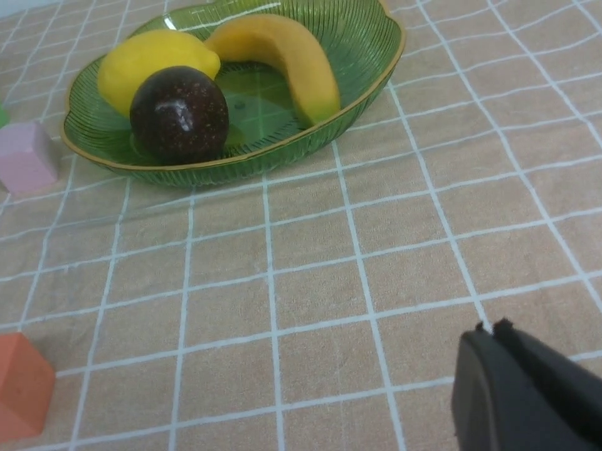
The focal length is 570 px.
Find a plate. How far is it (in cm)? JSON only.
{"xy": [360, 35], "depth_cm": 42.8}
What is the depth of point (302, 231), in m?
0.322
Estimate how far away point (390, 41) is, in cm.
38.3
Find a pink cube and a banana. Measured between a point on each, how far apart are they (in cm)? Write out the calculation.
Pink cube: pixel (23, 155), depth ~ 39.5 cm
Banana: pixel (260, 38), depth ~ 42.9 cm
Difference in the image plane ~ 18.8 cm
Depth difference = 42.9 - 39.5 = 3.4 cm
Total distance = sqrt(difference in the image plane**2 + depth difference**2) = sqrt(18.8**2 + 3.4**2) = 19.1 cm
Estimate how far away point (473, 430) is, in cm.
8.5
